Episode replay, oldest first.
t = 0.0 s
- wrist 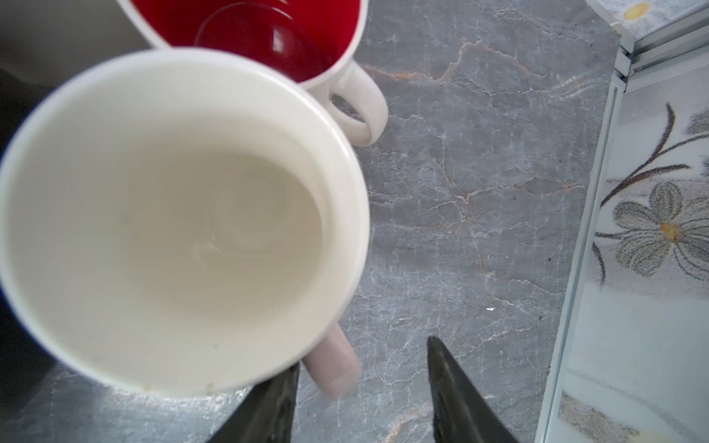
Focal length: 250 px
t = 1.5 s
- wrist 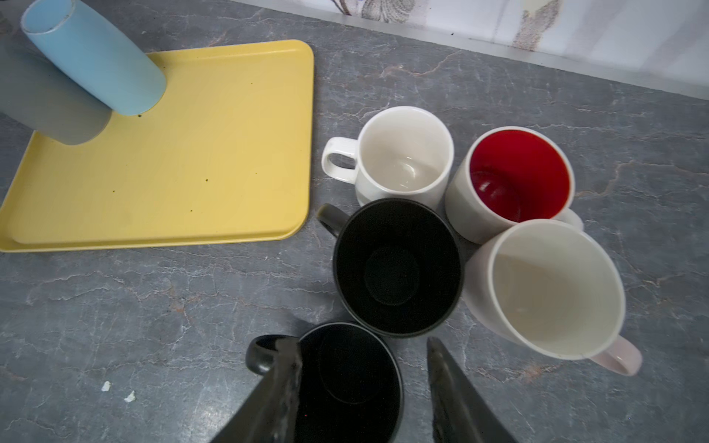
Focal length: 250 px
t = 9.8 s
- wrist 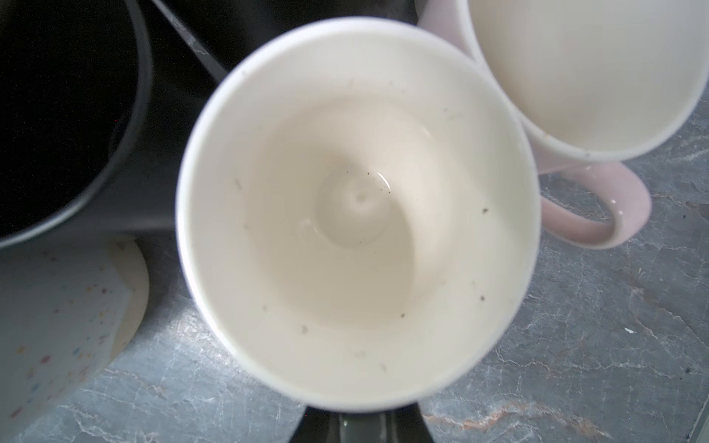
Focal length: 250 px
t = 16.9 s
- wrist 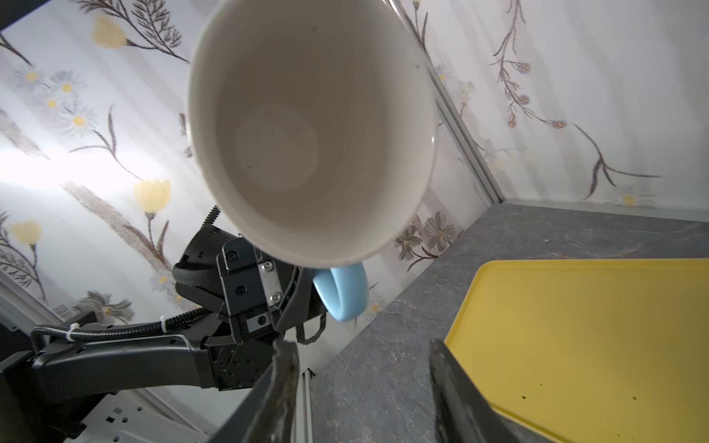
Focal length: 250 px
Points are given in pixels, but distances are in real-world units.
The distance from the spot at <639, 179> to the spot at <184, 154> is 91.2 cm.
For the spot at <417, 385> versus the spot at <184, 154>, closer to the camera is the spot at <417, 385>.
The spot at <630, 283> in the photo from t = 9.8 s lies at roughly 19.1 cm from the camera.
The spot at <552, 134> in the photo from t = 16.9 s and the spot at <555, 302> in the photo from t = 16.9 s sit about 32.9 cm from each other.
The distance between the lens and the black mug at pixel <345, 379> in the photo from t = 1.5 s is 23.6 cm.
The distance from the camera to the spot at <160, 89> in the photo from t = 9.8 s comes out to 5.9 cm.
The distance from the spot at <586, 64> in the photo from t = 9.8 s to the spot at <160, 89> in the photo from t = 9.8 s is 13.4 cm.
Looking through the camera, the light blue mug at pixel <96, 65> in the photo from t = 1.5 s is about 28.6 cm away.
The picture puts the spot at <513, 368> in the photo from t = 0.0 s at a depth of 23.3 cm.
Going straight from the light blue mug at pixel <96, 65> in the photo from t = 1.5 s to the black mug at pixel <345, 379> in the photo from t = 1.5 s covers 42.3 cm.
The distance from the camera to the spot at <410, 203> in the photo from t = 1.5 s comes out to 17.9 cm.
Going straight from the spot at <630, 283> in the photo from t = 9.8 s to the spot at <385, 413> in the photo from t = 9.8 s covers 23.8 cm.
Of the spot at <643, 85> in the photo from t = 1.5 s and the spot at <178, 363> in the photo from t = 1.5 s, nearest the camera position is the spot at <178, 363> in the photo from t = 1.5 s.
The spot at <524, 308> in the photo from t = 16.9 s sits 43.3 cm from the camera.
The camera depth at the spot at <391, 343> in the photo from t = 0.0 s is 19.2 cm.
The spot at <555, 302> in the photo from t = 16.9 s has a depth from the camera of 40.7 cm.
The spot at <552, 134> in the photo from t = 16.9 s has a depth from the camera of 53.0 cm.
